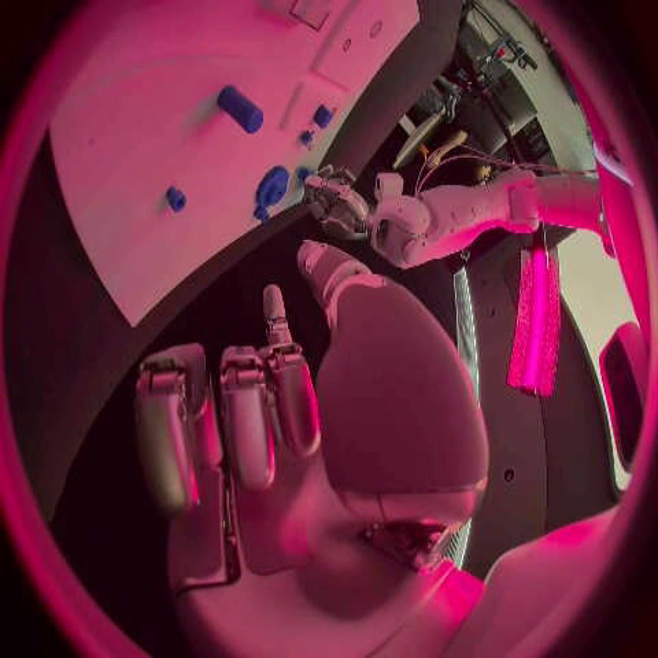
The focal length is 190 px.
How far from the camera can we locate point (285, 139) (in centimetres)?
18.9

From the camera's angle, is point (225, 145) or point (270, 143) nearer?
point (225, 145)

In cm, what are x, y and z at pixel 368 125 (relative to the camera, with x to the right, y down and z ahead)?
(10.7, -39.3, 33.4)

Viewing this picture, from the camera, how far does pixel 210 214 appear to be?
179 millimetres

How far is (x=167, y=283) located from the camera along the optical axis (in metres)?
0.183

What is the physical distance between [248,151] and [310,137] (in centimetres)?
10.5

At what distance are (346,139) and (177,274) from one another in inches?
15.13

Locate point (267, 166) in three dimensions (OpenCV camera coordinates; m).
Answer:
(-0.076, -0.176, 0.207)

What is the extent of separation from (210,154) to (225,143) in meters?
0.017

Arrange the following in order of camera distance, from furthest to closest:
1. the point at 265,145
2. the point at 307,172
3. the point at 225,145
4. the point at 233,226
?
the point at 307,172 > the point at 233,226 > the point at 265,145 > the point at 225,145

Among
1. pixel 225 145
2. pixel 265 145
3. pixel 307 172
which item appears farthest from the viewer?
pixel 307 172

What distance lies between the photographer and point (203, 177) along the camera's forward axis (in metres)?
0.129

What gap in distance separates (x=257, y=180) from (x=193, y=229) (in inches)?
3.95

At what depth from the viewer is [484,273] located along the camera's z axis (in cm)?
182.0

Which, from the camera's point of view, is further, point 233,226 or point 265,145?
point 233,226

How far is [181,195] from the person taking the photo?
0.340 ft

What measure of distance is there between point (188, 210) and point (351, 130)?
0.350 metres

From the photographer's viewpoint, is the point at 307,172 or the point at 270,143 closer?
the point at 270,143

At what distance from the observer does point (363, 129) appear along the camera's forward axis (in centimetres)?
33.9

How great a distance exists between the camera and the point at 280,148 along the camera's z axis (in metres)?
0.197

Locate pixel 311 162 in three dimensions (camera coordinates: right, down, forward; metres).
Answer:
(-0.023, -0.254, 0.297)

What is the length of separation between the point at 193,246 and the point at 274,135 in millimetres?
147

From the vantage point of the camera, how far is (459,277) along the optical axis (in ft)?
7.025
